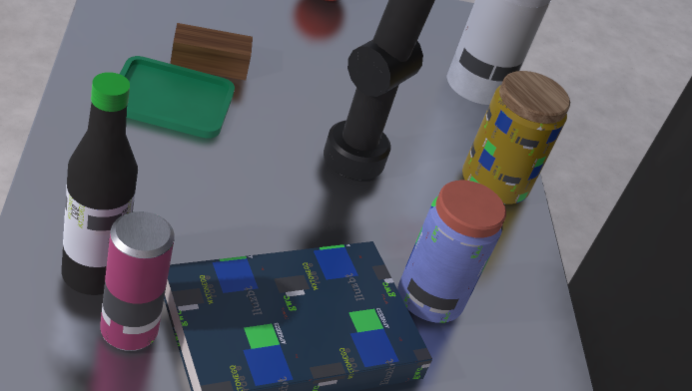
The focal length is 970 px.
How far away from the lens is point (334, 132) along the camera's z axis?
1.120 meters

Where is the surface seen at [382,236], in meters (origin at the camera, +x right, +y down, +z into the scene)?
(0.040, 0.045, 1.065)

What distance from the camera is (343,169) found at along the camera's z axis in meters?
1.111

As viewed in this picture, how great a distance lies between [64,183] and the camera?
39.72 inches

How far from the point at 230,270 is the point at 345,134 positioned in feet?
0.826

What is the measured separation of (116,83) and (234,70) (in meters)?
0.422

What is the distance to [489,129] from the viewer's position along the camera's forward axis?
1.102 m

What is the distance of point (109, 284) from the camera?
82.8cm

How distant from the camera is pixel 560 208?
2168 mm

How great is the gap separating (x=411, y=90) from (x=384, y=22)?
0.282m

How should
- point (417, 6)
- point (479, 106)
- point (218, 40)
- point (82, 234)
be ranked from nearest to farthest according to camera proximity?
point (82, 234), point (417, 6), point (218, 40), point (479, 106)

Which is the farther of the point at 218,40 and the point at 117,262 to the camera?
the point at 218,40

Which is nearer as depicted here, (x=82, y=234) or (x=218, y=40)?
(x=82, y=234)

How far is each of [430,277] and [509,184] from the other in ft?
0.740

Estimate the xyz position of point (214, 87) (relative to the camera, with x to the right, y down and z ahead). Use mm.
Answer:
(-161, -132, 1179)

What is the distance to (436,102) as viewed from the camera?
127.1cm

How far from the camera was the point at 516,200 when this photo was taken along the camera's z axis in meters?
1.148
